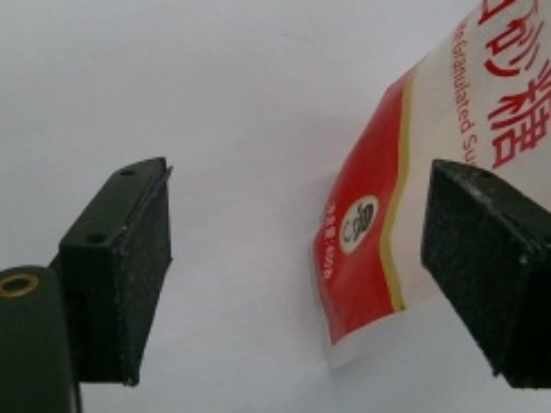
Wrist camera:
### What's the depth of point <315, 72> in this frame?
25.4 cm.

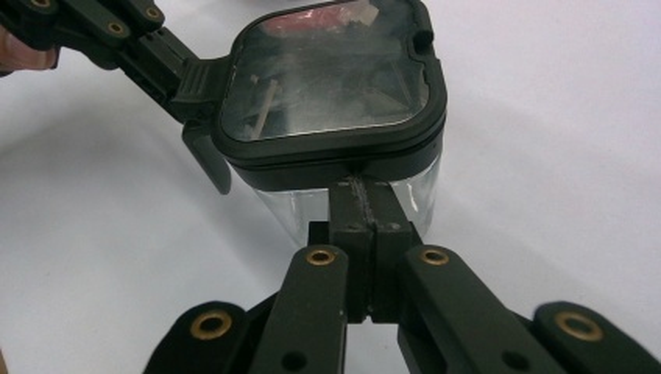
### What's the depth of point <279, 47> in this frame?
11.5 cm.

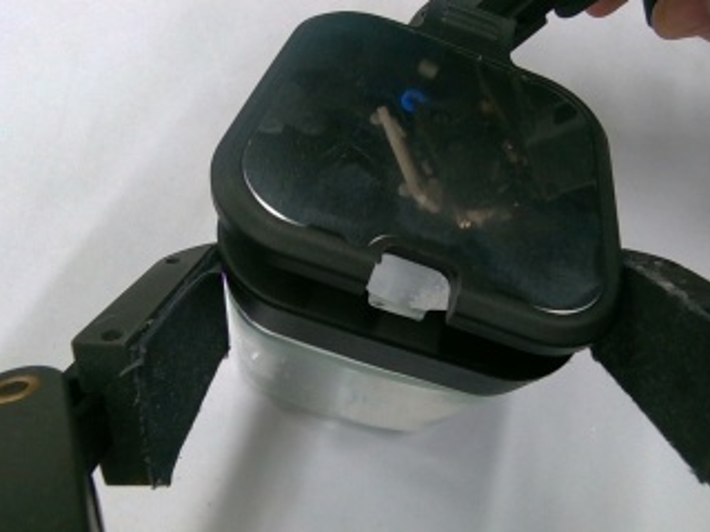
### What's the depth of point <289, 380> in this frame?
11.7 cm.

